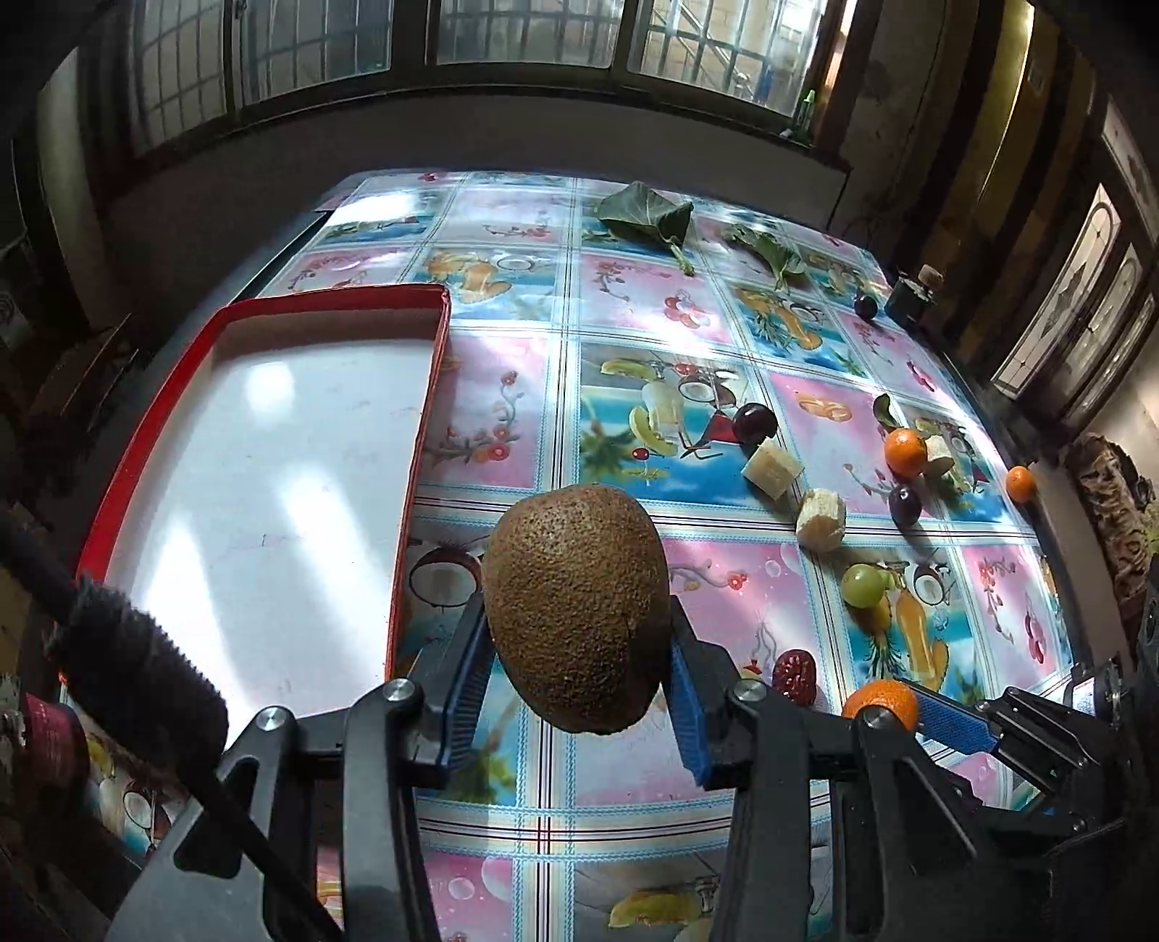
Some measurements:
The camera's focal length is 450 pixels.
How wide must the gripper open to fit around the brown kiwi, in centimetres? 4.2
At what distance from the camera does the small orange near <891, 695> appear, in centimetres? 13.0
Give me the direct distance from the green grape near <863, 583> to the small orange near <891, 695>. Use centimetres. 7.8
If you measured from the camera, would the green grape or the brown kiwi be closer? brown kiwi
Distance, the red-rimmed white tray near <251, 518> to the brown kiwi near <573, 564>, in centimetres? 19.7
